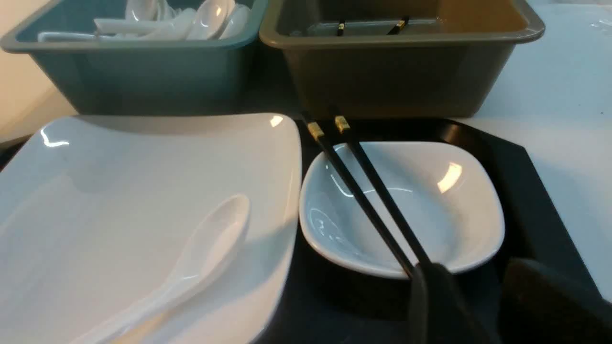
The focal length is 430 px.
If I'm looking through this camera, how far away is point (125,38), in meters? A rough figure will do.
0.46
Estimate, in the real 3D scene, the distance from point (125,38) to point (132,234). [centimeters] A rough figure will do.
25
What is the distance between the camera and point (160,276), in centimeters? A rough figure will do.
28
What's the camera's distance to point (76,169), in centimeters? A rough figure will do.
37
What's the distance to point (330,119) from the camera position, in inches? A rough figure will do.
16
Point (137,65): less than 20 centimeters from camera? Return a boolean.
False
